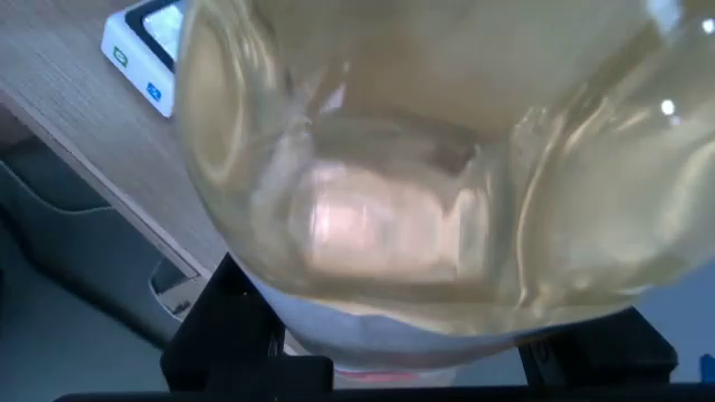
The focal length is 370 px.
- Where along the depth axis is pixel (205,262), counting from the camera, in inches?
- I'd say 15.4 in.
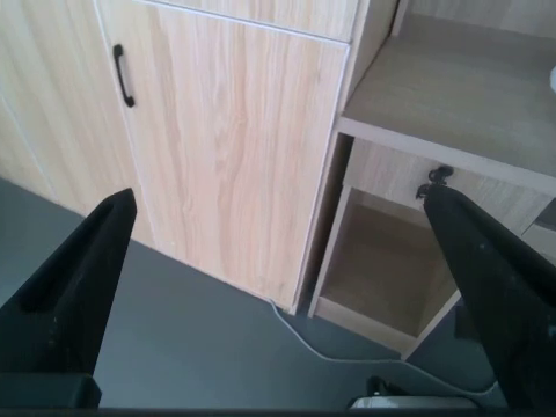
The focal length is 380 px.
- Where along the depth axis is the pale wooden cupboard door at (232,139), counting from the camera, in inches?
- I'd say 27.2 in.
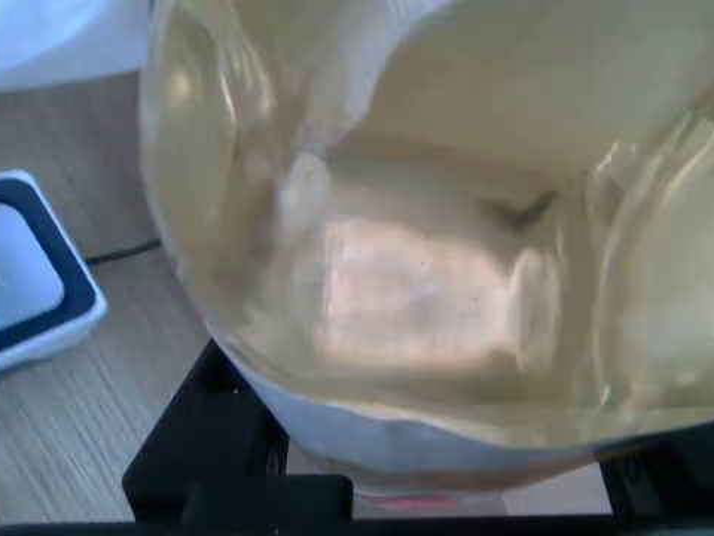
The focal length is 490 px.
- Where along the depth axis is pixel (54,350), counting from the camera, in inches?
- I'd say 12.2 in.
